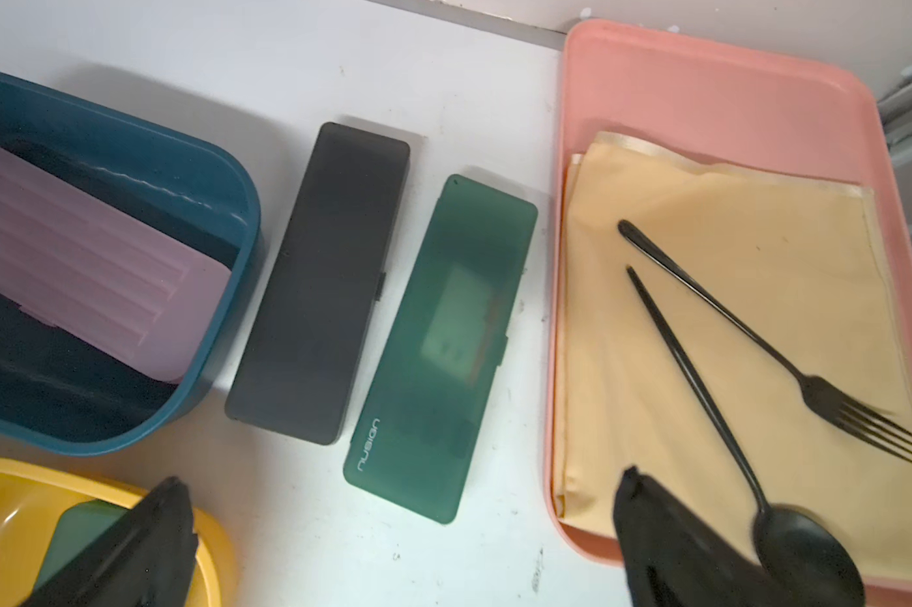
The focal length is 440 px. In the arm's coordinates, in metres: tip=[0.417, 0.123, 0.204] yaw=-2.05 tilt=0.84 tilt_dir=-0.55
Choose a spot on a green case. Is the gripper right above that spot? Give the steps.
Green case: at (442, 335)
Where the gripper would land: (380, 457)
Error right in the picture ≈ 0.038 m
Error up in the picture ≈ 0.066 m
Picture right, in the arm's axes = (cos(yaw), sin(yaw)) = (cos(-2.05), sin(-2.05)) = (-0.461, -0.887)
Picture up, in the arm's axes = (-sin(yaw), cos(yaw)) = (0.887, -0.461)
Move = error right * picture right + error up * picture up = 0.038 * (-0.461, -0.887) + 0.066 * (0.887, -0.461) = (0.041, -0.064) m
Goal = tip + move = (0.417, 0.123) + (0.041, -0.064) = (0.458, 0.059) m
Length of the move = sqrt(0.041^2 + (-0.064)^2) = 0.076 m
Lined up (within 0.02 m)? 0.076 >= 0.02, so no
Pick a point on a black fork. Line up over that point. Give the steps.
Black fork: at (830, 401)
Where the gripper would land: (380, 457)
Error right in the picture ≈ 0.302 m
Error up in the picture ≈ 0.033 m
Picture right, in the arm's axes = (cos(yaw), sin(yaw)) = (cos(-2.05), sin(-2.05)) = (-0.461, -0.887)
Picture up, in the arm's axes = (-sin(yaw), cos(yaw)) = (0.887, -0.461)
Move = error right * picture right + error up * picture up = 0.302 * (-0.461, -0.887) + 0.033 * (0.887, -0.461) = (-0.110, -0.283) m
Goal = tip + move = (0.417, 0.123) + (-0.110, -0.283) = (0.307, -0.160) m
Length of the move = sqrt((-0.110)^2 + (-0.283)^2) = 0.304 m
Lined up already (within 0.02 m)? 0.304 >= 0.02, so no
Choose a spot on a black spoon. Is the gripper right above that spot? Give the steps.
Black spoon: at (725, 436)
Where the gripper would land: (380, 457)
Error right in the picture ≈ 0.220 m
Error up in the picture ≈ 0.012 m
Picture right, in the arm's axes = (cos(yaw), sin(yaw)) = (cos(-2.05), sin(-2.05)) = (-0.461, -0.887)
Picture up, in the arm's axes = (-sin(yaw), cos(yaw)) = (0.887, -0.461)
Move = error right * picture right + error up * picture up = 0.220 * (-0.461, -0.887) + 0.012 * (0.887, -0.461) = (-0.091, -0.201) m
Goal = tip + move = (0.417, 0.123) + (-0.091, -0.201) = (0.326, -0.078) m
Length of the move = sqrt((-0.091)^2 + (-0.201)^2) = 0.221 m
Lined up (within 0.02 m)? 0.221 >= 0.02, so no
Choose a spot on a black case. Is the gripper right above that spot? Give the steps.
Black case: at (317, 280)
Where the gripper would land: (380, 457)
Error right in the picture ≈ -0.043 m
Error up in the picture ≈ 0.096 m
Picture right, in the arm's axes = (cos(yaw), sin(yaw)) = (cos(-2.05), sin(-2.05)) = (-0.461, -0.887)
Picture up, in the arm's axes = (-sin(yaw), cos(yaw)) = (0.887, -0.461)
Move = error right * picture right + error up * picture up = -0.043 * (-0.461, -0.887) + 0.096 * (0.887, -0.461) = (0.105, -0.006) m
Goal = tip + move = (0.417, 0.123) + (0.105, -0.006) = (0.522, 0.117) m
Length of the move = sqrt(0.105^2 + (-0.006)^2) = 0.105 m
Lined up (within 0.02 m)? 0.105 >= 0.02, so no
